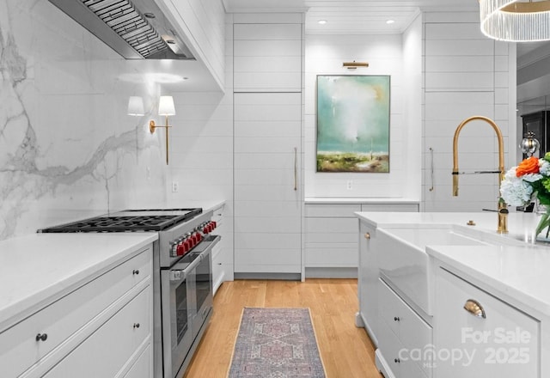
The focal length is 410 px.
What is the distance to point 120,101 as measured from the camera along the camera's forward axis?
9.02 feet

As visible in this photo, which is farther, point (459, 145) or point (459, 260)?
point (459, 145)

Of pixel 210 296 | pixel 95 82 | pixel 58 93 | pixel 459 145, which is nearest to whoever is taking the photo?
pixel 58 93

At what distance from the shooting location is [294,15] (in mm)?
4238

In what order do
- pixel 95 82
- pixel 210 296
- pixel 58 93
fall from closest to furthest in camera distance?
pixel 58 93, pixel 95 82, pixel 210 296

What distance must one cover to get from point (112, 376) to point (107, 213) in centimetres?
132

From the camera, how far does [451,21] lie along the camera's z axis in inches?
166

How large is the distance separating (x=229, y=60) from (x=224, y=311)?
249 cm

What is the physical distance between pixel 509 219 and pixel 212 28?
2614 millimetres

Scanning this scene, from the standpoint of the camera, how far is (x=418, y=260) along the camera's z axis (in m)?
1.58

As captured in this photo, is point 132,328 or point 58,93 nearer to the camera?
point 132,328

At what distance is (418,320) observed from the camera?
164cm

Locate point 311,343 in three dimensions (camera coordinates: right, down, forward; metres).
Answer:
(0.24, 1.01, 2.71)

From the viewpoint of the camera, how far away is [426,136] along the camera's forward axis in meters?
4.23

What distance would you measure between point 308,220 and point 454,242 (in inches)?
92.6

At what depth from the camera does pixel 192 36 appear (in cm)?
257

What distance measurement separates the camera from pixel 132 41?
2418mm

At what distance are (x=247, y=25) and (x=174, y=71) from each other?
1342 mm

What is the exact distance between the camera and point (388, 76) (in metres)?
4.75

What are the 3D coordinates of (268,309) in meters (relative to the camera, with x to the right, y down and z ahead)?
(-0.05, 0.99, 3.39)

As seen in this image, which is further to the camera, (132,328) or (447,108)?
(447,108)

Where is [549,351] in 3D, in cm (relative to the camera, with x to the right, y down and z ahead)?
(53, 31, 79)

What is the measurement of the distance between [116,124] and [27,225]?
110cm
